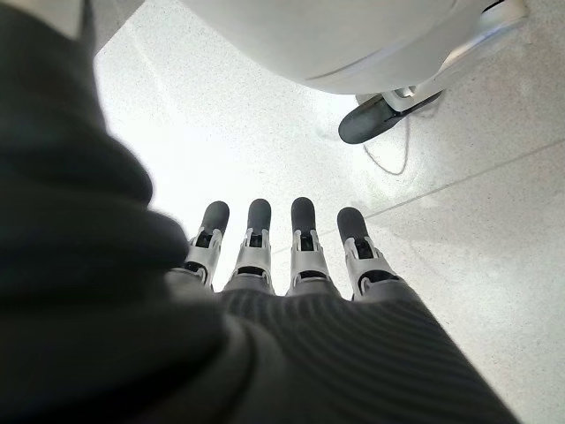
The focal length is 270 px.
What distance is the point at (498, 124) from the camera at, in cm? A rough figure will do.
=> Its depth is about 51 centimetres.
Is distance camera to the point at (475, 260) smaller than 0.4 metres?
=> No.
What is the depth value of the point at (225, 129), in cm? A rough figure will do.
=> Its depth is about 68 centimetres.
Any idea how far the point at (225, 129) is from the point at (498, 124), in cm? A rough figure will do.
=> About 54 centimetres.
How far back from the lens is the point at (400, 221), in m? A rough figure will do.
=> Depth: 0.58 metres.
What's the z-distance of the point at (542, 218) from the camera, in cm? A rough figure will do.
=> Around 50 centimetres.
